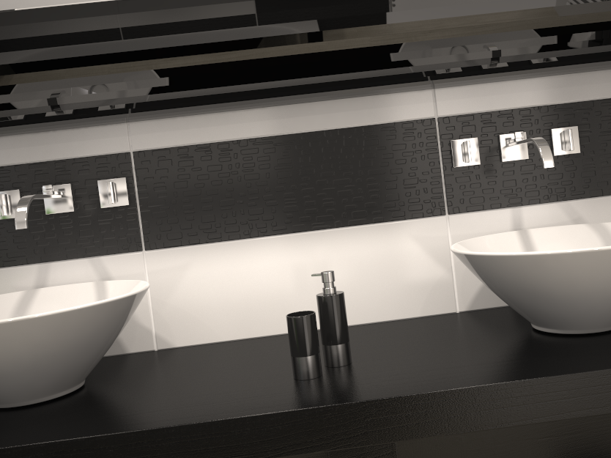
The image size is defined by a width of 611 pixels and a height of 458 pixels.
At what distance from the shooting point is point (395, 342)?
1585mm

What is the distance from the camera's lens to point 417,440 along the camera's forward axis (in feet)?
5.48

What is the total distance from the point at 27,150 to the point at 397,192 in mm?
1029

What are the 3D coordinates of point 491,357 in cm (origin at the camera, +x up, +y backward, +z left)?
(-27, -136, -39)

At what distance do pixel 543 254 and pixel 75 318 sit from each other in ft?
3.11

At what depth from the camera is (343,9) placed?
1.55 m

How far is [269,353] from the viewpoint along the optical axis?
1.64 meters

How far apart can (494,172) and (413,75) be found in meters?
0.38

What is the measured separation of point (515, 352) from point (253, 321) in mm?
756

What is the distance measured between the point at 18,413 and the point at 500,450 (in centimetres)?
115

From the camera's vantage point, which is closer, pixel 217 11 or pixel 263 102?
pixel 217 11

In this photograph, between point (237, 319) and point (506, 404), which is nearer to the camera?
point (506, 404)

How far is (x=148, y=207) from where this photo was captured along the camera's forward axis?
1822 millimetres

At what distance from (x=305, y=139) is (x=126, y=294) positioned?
675 mm

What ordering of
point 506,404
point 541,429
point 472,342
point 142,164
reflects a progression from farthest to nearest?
1. point 142,164
2. point 541,429
3. point 472,342
4. point 506,404

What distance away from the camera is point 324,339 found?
4.72 feet

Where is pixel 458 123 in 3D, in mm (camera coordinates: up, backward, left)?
(298, -1814, -434)

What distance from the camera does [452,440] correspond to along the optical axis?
1673 millimetres

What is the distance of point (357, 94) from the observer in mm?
1769

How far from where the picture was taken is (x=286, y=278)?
1.84 meters

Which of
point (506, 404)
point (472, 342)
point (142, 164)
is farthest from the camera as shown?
point (142, 164)

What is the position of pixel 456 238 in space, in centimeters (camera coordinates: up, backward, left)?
(-3, -183, -43)

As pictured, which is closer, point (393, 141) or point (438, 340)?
point (438, 340)
